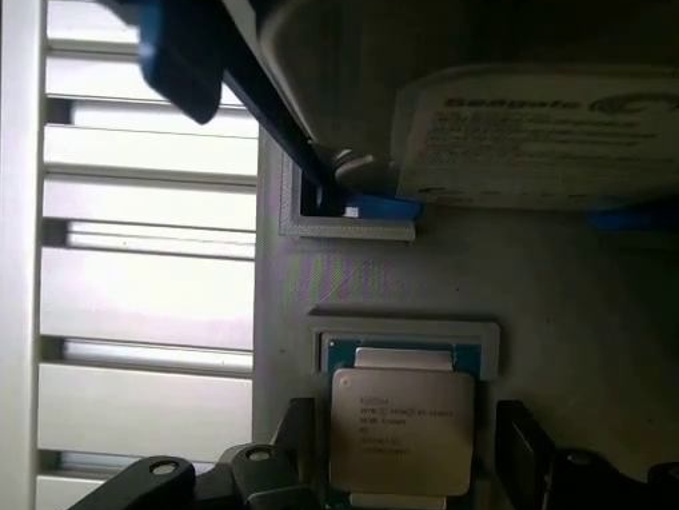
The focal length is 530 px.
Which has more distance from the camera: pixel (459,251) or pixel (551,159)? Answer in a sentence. From the camera's viewpoint, the farther of pixel (551,159) and pixel (459,251) is pixel (459,251).
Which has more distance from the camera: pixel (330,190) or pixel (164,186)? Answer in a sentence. From the camera's viewpoint, the farther of pixel (164,186) and pixel (330,190) is pixel (164,186).
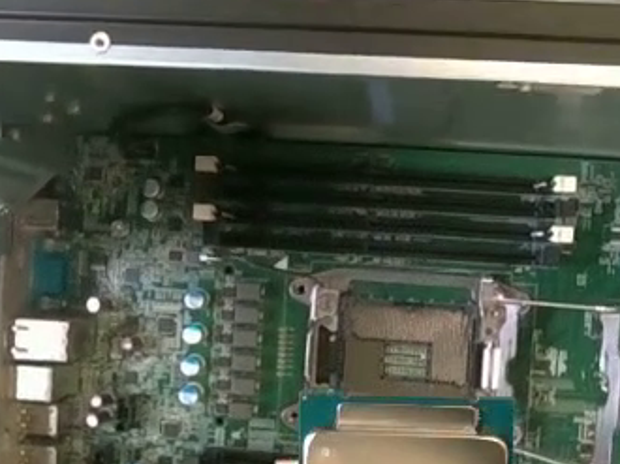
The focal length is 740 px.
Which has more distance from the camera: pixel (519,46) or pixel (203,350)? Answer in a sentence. From the camera's viewpoint, the farther of pixel (203,350) and pixel (519,46) is pixel (203,350).
